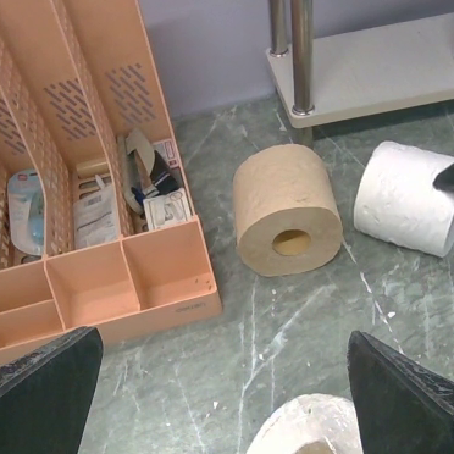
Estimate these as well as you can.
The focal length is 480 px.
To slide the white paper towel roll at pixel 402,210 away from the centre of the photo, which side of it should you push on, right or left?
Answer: left
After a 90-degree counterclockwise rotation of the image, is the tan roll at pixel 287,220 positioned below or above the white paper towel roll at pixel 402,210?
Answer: below
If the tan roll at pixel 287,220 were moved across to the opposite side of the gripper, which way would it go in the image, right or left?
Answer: left
